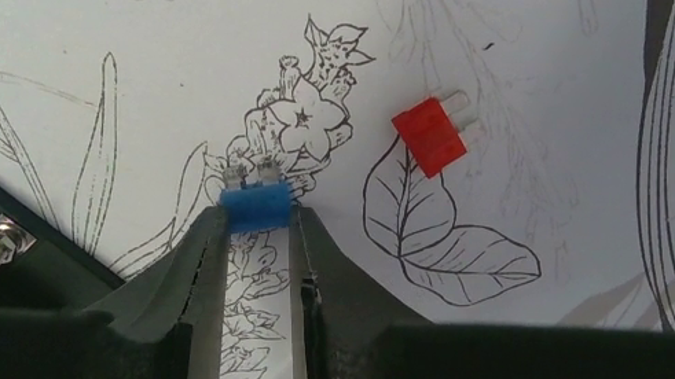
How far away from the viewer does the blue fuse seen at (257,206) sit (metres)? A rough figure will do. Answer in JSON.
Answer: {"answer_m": 0.15}
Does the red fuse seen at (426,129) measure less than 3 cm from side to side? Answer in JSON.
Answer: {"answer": true}
